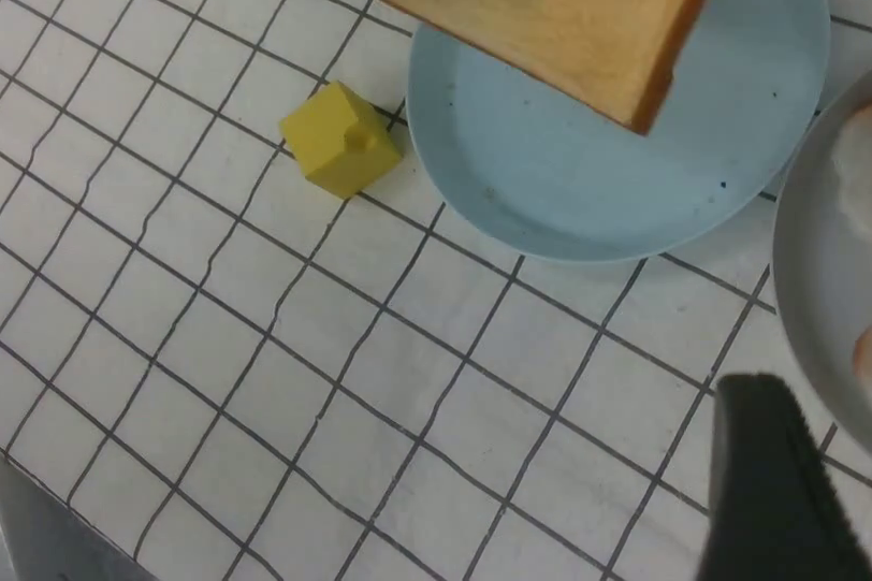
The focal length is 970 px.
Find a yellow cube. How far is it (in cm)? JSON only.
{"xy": [336, 136], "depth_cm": 43.6}
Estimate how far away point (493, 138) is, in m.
0.446
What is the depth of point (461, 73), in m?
0.462
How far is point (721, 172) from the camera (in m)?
0.403
